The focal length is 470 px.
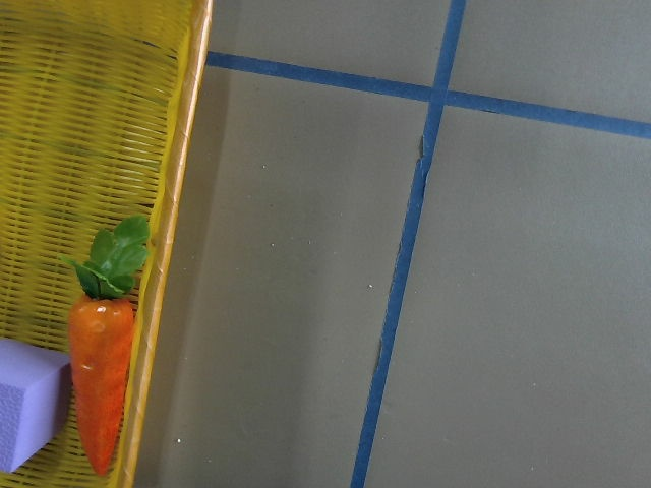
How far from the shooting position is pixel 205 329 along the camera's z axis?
355mm

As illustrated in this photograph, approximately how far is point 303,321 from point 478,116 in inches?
7.54

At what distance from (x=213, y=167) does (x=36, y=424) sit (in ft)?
0.70

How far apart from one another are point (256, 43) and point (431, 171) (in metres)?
0.15

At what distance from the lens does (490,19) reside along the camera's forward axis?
31.7 cm

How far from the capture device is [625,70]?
0.31 m

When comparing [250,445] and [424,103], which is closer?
[424,103]

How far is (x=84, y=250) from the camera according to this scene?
0.35m

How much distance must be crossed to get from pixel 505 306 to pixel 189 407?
9.76 inches

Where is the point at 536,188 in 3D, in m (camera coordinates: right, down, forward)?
(0.145, -0.037, 0.325)

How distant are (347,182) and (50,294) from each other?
239 millimetres

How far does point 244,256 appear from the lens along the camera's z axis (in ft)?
1.14

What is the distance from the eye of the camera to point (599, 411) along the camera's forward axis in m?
0.34

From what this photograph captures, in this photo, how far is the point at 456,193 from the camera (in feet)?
1.08

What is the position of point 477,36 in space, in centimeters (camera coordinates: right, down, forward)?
(10.2, -14.0, 31.9)

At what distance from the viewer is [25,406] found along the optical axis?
0.998 feet

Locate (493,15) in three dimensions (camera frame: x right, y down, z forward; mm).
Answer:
(113, -153, 317)

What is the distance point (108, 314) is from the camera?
31.8 centimetres

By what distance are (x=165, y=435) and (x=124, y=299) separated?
4.66 inches

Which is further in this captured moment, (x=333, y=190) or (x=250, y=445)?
(x=250, y=445)
